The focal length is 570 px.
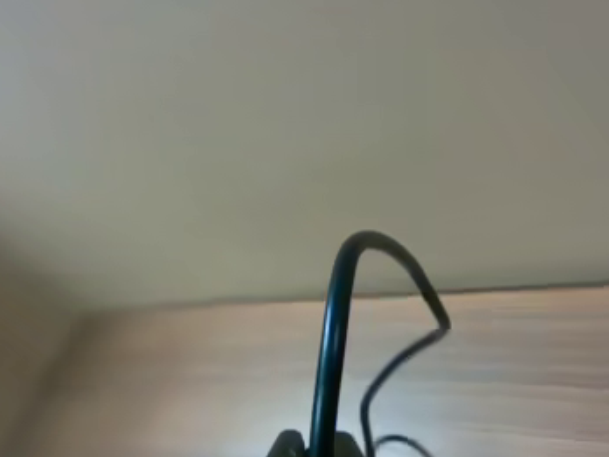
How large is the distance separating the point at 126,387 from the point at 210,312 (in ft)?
0.518

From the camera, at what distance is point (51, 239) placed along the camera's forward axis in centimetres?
77.7

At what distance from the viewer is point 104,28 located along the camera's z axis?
0.438 m

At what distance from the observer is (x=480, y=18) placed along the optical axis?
1.120ft

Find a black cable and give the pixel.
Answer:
(333, 331)

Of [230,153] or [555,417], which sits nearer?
[555,417]

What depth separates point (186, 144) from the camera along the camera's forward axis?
0.525 m

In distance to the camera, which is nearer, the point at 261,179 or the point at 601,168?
the point at 601,168

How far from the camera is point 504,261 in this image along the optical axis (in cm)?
52.5

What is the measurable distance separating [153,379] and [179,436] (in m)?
0.119

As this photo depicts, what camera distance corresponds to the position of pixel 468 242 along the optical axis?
1.707 ft

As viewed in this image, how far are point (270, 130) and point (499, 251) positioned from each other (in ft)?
0.768

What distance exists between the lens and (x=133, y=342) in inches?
33.19

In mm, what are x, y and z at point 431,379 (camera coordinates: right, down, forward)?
(121, 143, 532)

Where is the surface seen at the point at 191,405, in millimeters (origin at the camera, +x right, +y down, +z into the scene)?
(-138, 217, 691)

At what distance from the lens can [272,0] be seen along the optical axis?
0.375 metres

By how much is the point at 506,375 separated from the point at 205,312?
43.7 centimetres

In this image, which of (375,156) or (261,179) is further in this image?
(261,179)
